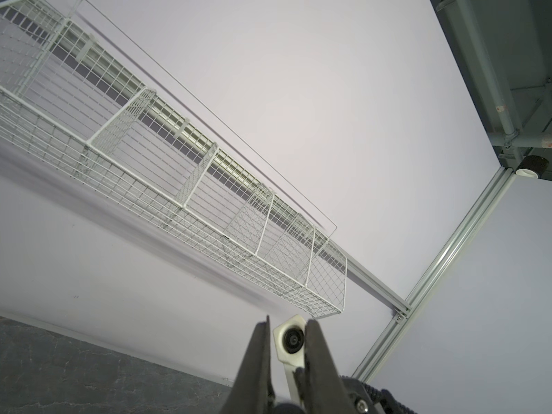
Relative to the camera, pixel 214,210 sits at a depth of 463 millimeters.
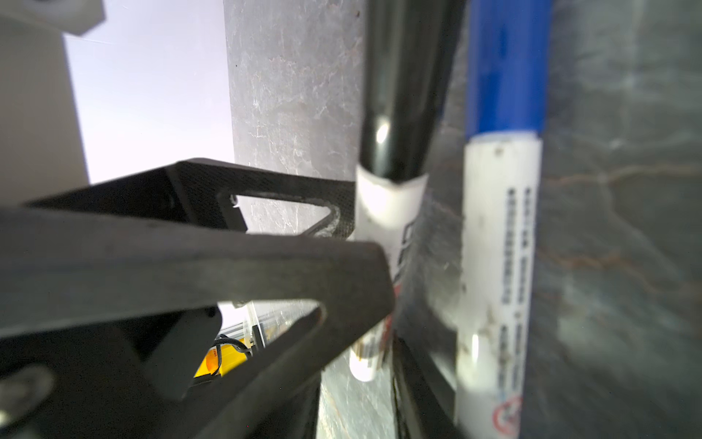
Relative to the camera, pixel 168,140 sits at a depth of 442 millimeters.
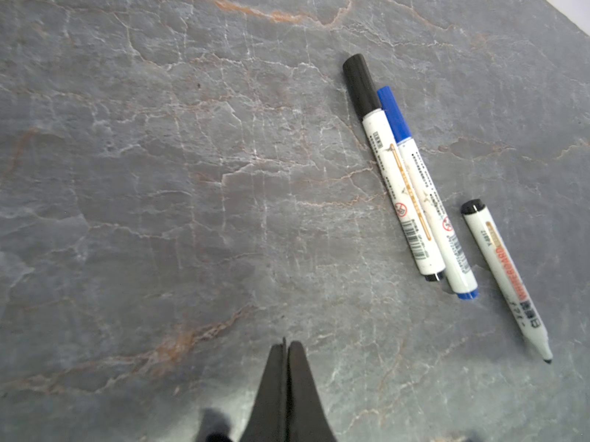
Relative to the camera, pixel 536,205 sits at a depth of 231 millimeters.
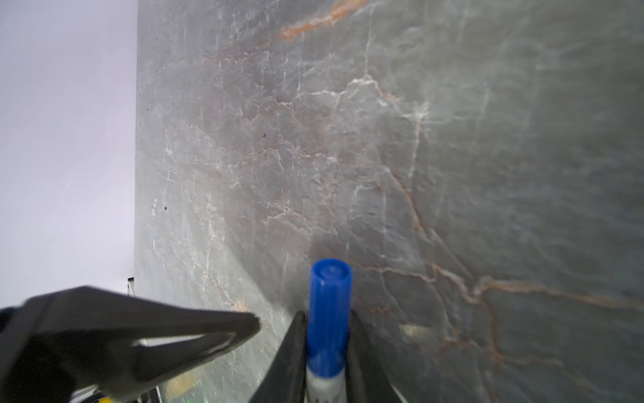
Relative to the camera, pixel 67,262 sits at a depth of 442 millimeters.
